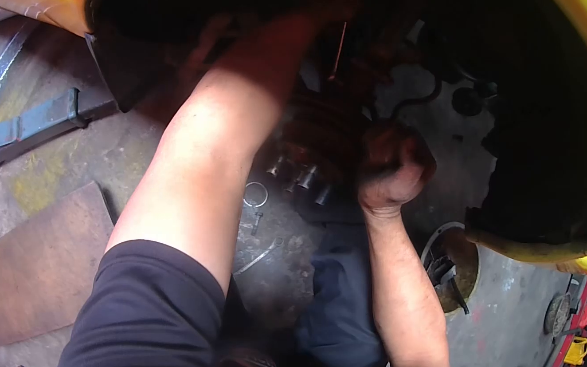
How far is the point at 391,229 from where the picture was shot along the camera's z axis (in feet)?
0.95

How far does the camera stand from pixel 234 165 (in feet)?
0.71

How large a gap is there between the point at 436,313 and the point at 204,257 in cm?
29.9

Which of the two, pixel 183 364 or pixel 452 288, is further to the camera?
pixel 452 288

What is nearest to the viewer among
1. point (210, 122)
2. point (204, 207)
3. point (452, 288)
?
point (204, 207)

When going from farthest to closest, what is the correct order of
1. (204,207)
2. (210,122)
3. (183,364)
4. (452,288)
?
(452,288), (210,122), (204,207), (183,364)

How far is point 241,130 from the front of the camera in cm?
21.1

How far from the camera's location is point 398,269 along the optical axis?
29.1cm

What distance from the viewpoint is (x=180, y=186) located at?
167mm

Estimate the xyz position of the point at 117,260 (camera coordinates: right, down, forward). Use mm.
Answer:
(-104, 47, 134)

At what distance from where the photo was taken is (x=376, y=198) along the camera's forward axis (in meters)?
0.27

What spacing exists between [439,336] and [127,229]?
1.194 feet

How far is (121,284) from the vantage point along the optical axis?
0.388 ft

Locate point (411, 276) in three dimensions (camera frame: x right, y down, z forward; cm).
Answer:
(14.2, 11.2, 29.2)

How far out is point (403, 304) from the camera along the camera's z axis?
0.29 m

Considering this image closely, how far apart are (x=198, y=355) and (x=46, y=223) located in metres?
0.84

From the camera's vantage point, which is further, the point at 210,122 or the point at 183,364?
the point at 210,122

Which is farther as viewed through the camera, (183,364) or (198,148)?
(198,148)

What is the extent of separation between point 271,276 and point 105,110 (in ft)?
2.54

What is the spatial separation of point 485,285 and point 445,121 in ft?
2.62

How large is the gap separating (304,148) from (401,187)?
0.756ft

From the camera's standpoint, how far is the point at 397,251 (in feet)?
0.96

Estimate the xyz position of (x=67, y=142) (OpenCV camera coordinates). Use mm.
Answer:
(-759, -131, 677)
